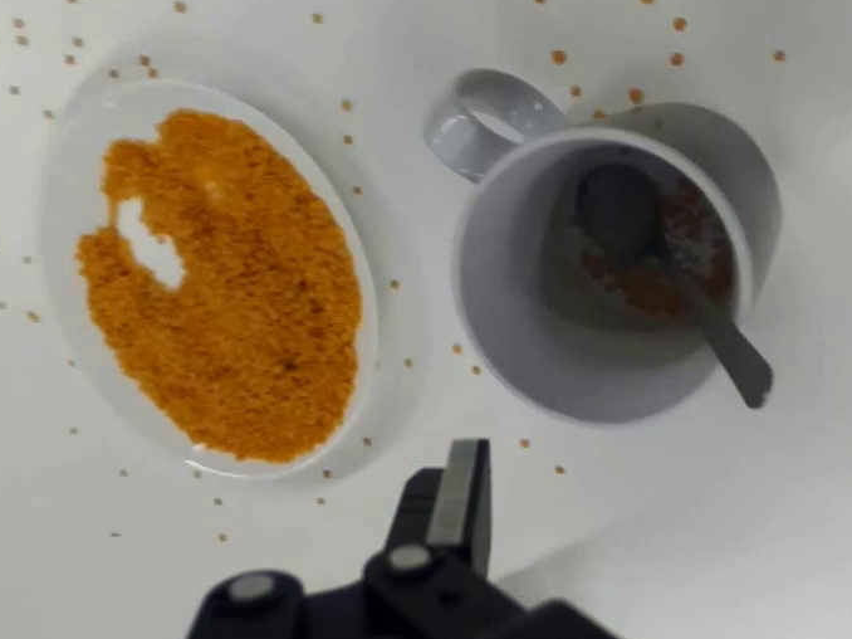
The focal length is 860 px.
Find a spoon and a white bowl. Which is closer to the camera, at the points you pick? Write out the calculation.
Spoon: at (617, 194), depth ~ 31.6 cm
White bowl: at (114, 116), depth ~ 38.6 cm
Compare the depths: 31.6 < 38.6
Answer: spoon
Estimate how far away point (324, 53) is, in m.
0.355
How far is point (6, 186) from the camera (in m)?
0.438
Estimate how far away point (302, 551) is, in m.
0.457
